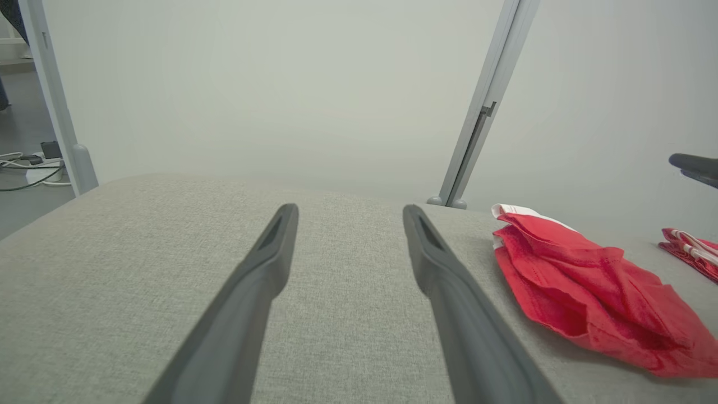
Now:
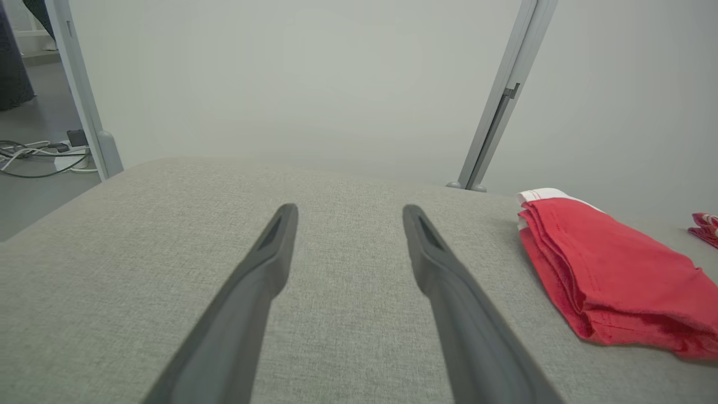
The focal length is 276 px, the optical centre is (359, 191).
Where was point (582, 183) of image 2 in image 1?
[558, 198]
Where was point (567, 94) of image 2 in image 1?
[541, 113]
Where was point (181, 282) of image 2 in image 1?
[144, 311]
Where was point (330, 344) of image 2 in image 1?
[297, 376]
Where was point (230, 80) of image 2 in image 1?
[210, 94]
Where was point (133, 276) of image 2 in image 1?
[93, 304]
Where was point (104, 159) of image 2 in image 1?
[78, 172]
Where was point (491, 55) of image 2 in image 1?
[468, 75]
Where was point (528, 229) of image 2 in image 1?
[503, 246]
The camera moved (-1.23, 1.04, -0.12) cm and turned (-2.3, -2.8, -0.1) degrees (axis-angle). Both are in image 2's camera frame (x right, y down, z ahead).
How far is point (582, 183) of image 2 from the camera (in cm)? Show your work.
Match in image 1: (558, 198)
Lens distortion: small
Corrected for the turn = (558, 198) rotated by (2.3, 2.8, 0.1) degrees = (579, 187)
Shift in y = 187 − 183 = 4 px, too small to triangulate
Depth by eye ≈ 72.7 cm
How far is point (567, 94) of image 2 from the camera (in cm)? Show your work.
Match in image 1: (541, 113)
Lens distortion: small
Corrected for the turn = (541, 113) rotated by (2.3, 2.8, 0.1) degrees = (564, 98)
Shift in y = 98 − 94 = 4 px, too small to triangulate
Depth by eye ≈ 62.1 cm
